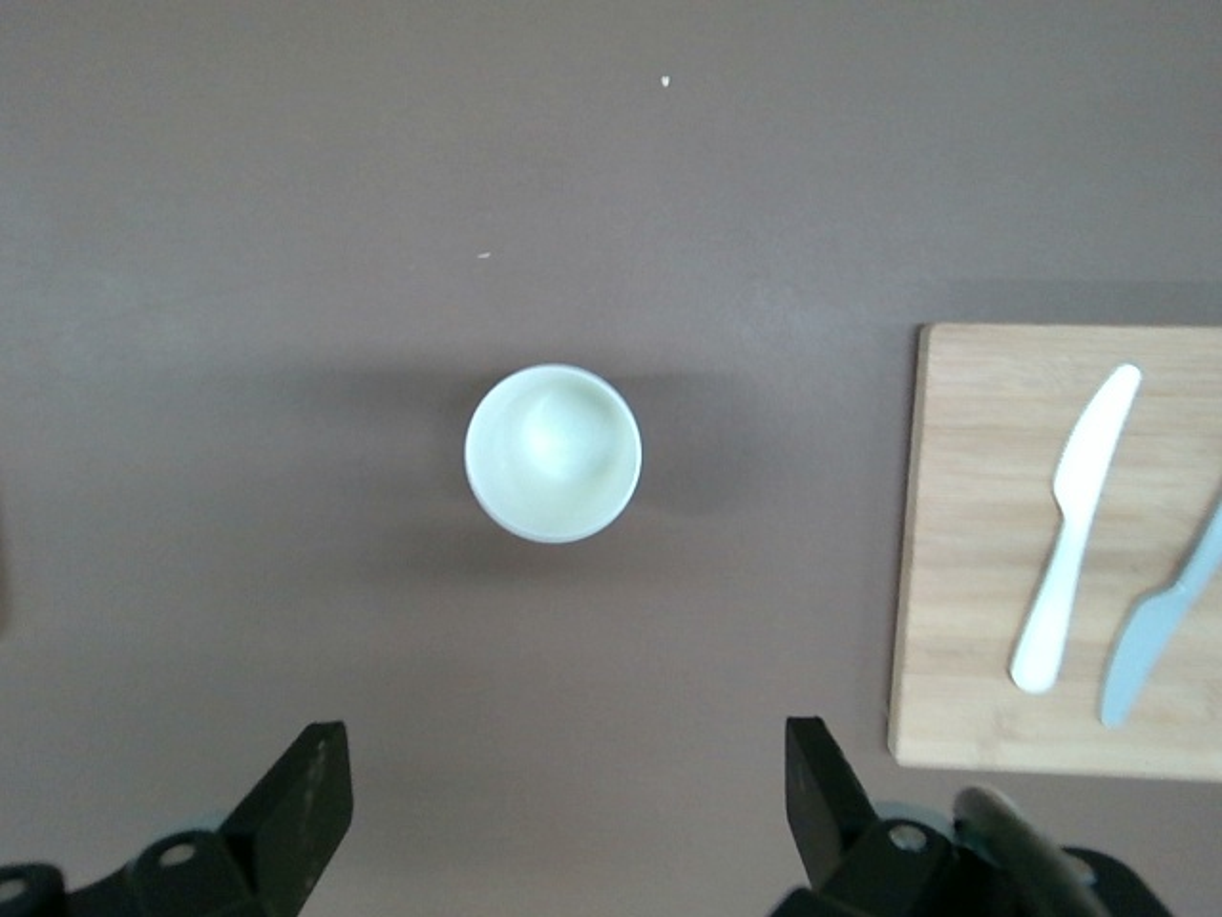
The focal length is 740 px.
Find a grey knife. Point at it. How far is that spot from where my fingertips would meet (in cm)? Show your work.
Where the fingertips would meet: at (566, 730), depth ≈ 16.4 cm
Grey knife: at (1165, 629), depth ≈ 37.9 cm
Ahead = object depth - fingertip depth = 37.9 - 16.4 = 21.5 cm
Right of the fingertips ≈ 29.6 cm
Down from the fingertips ≈ 2.7 cm
Distance = √(ahead² + right² + down²) = √(21.5² + 29.6² + 2.7²) = 36.7 cm
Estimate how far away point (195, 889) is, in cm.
9.6
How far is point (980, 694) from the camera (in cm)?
39.2
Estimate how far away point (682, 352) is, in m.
0.388
